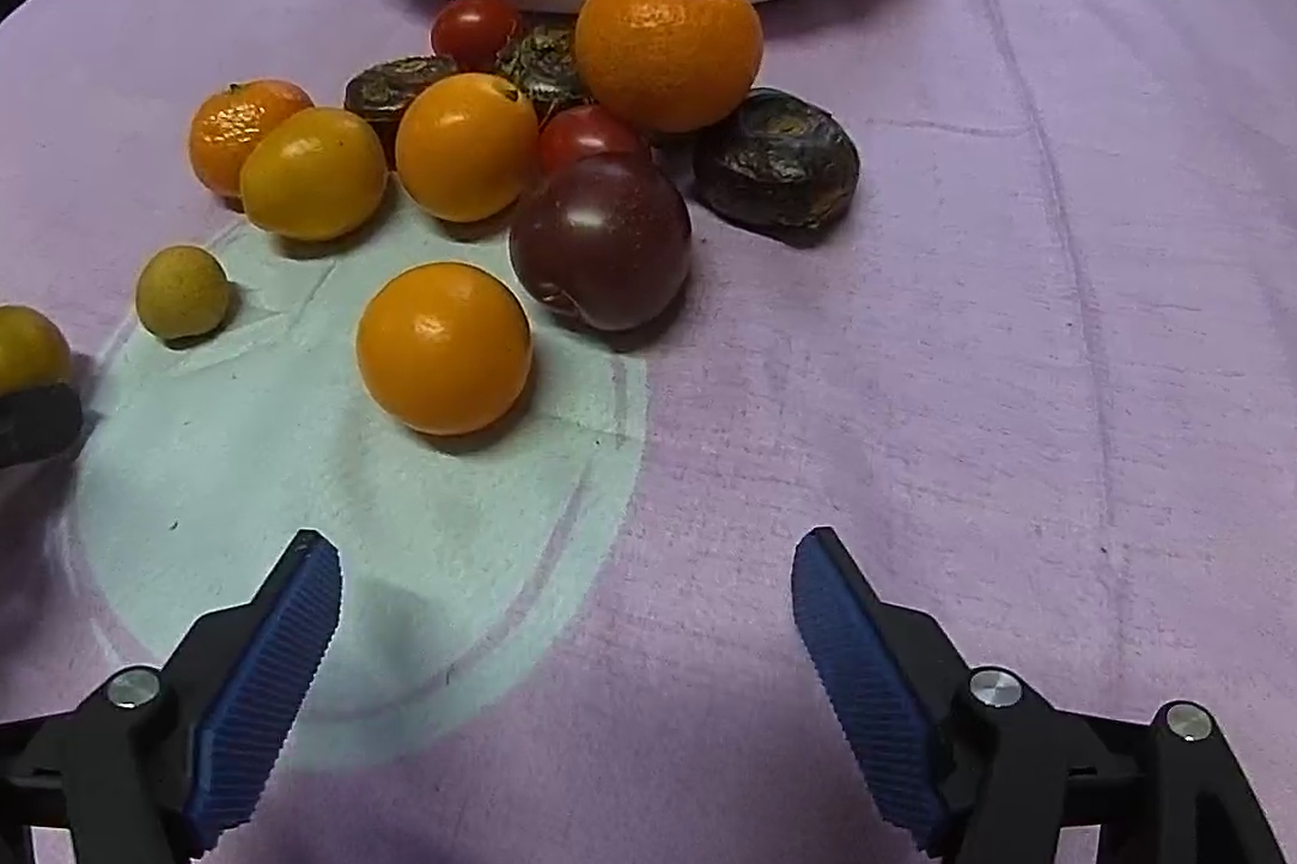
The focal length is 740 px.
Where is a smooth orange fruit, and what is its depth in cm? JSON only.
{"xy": [443, 347], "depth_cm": 13.8}
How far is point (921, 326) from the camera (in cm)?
15.8
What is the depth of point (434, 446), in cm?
15.5
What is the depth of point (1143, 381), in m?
0.137
